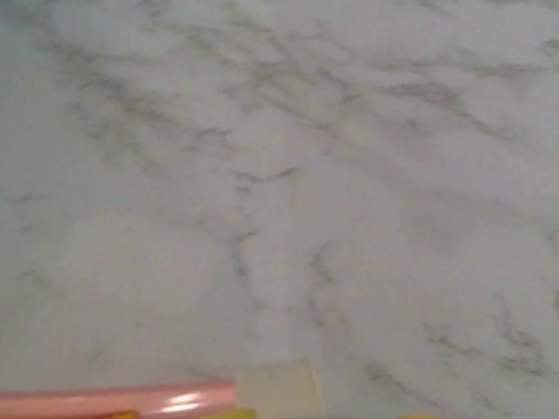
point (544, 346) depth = 0.26 m.
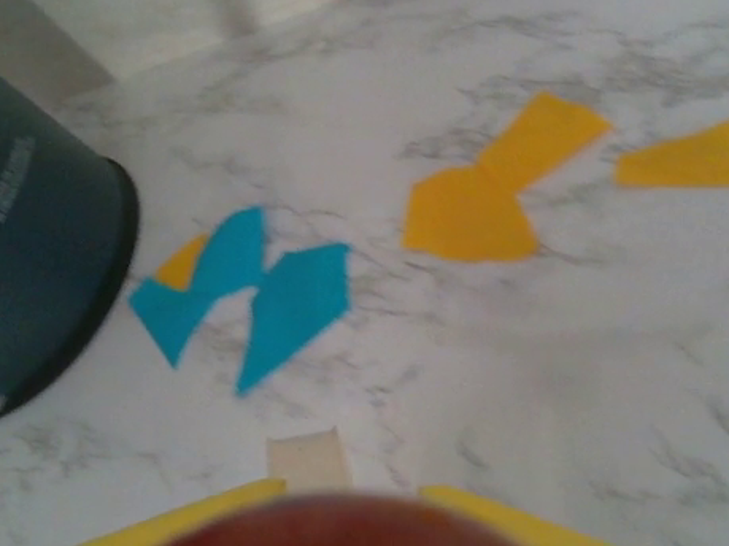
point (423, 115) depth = 0.39 m.
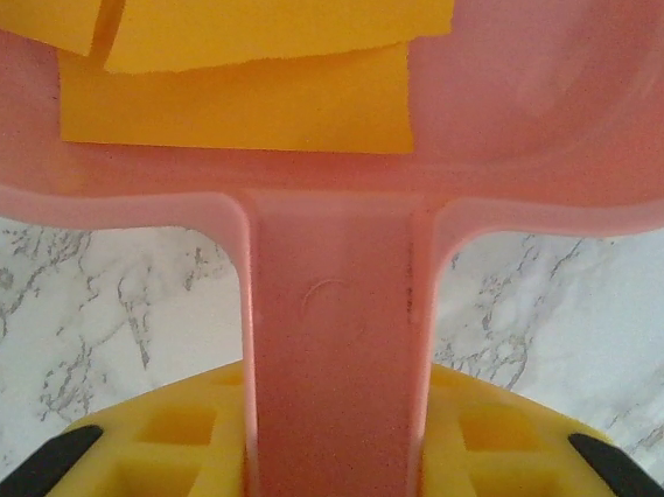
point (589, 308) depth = 0.14 m.
